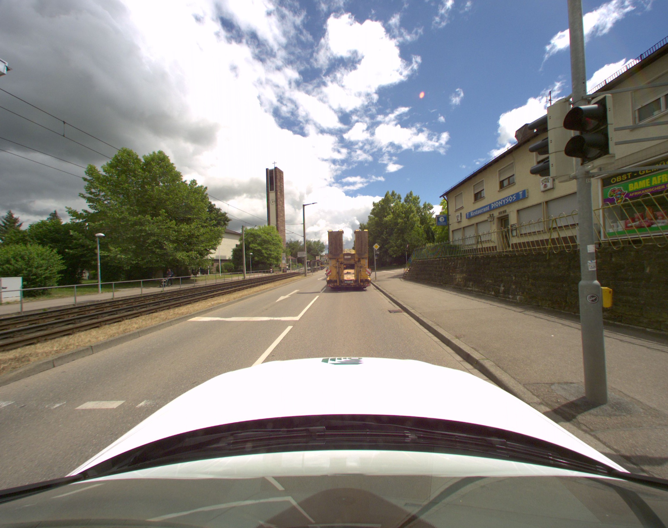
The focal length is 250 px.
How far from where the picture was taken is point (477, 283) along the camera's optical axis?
10068 mm

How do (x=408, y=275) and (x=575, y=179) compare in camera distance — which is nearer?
(x=575, y=179)

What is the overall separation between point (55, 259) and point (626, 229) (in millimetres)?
28200

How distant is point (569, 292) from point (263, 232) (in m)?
59.4

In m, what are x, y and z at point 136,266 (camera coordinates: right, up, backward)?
(-21.21, -0.40, -26.21)

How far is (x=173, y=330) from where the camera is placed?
20.3 ft

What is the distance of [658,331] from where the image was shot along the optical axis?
4239mm

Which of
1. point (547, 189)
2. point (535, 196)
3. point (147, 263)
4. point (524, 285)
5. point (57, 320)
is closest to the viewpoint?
point (524, 285)

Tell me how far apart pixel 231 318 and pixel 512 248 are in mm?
16518

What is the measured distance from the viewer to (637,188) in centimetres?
889

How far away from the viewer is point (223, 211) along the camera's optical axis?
3263cm

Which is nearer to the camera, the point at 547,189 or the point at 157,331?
the point at 157,331

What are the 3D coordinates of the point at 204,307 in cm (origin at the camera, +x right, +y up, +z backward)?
(-487, -161, -906)

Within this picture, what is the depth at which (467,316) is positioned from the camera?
20.5 feet

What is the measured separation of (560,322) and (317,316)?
571 cm

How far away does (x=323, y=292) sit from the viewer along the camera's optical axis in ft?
45.8

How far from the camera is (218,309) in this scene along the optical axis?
29.3ft

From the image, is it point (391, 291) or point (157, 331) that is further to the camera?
point (391, 291)

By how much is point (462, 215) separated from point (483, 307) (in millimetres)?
16841

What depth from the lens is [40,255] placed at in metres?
14.8

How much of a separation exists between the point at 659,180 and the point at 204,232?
100.0 feet

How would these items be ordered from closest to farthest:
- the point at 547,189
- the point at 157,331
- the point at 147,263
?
1. the point at 157,331
2. the point at 547,189
3. the point at 147,263

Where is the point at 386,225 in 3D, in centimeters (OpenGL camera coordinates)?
(1002, 767, -5194)
